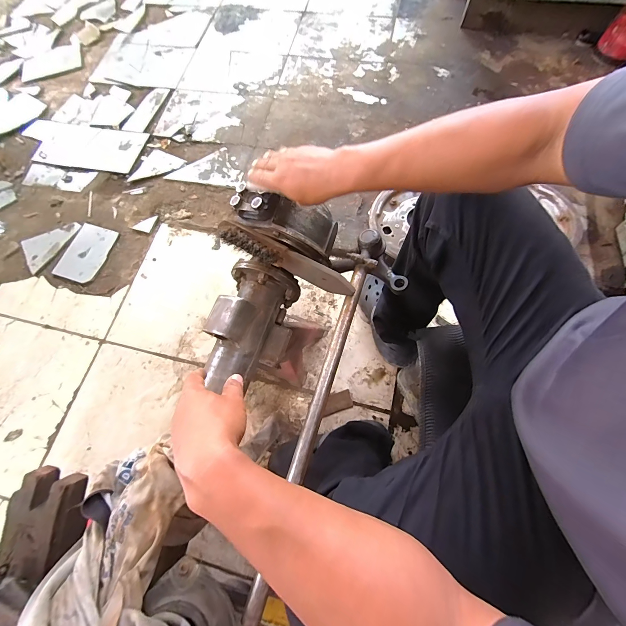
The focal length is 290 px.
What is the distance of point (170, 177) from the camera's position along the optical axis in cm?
96.3

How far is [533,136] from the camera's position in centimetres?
25.6

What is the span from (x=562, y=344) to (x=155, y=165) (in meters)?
1.168

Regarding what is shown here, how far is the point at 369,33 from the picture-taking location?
1172 mm

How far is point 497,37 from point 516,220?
1235 millimetres

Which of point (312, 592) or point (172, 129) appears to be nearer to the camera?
point (312, 592)

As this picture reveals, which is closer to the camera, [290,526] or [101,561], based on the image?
[290,526]

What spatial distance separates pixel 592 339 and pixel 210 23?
5.538ft

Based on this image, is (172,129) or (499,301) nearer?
(499,301)

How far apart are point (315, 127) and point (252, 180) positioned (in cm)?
73.0

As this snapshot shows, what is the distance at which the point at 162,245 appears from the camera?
88.9 cm

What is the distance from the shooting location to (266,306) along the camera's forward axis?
0.479 metres

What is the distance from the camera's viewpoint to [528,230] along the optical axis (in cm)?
36.9

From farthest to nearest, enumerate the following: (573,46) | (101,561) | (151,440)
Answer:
1. (573,46)
2. (151,440)
3. (101,561)

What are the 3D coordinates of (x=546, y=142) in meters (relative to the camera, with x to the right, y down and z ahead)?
(0.205, -0.149, 0.255)

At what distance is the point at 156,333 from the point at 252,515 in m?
0.707

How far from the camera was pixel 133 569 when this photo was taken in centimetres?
32.7

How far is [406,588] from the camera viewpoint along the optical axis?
197 mm

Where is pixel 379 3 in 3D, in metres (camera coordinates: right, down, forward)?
(0.279, -1.299, 1.220)

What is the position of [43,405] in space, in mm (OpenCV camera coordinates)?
(-672, 230, 725)

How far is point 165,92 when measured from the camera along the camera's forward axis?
1089 millimetres

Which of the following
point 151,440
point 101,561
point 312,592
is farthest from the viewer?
point 151,440

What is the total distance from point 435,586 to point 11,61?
1937 mm
